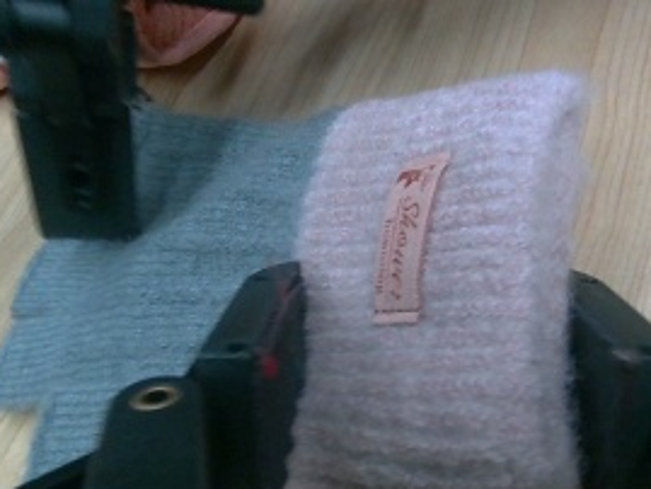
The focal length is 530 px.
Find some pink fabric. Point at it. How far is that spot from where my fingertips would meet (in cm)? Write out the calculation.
Where the fingertips would meet: pixel (415, 325), depth ≈ 11.4 cm
Pink fabric: pixel (431, 429), depth ≈ 7.9 cm
Forward = object depth − fingertip depth = 7.9 − 11.4 = -3.5 cm
Right of the fingertips ≈ 0.0 cm
Down from the fingertips ≈ 1.3 cm
Distance = √(forward² + right² + down²) = √((-3.5)² + 0.0² + 1.3²) = 3.7 cm
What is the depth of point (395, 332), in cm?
8.7
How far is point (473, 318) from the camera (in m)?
0.081
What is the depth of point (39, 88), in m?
0.109
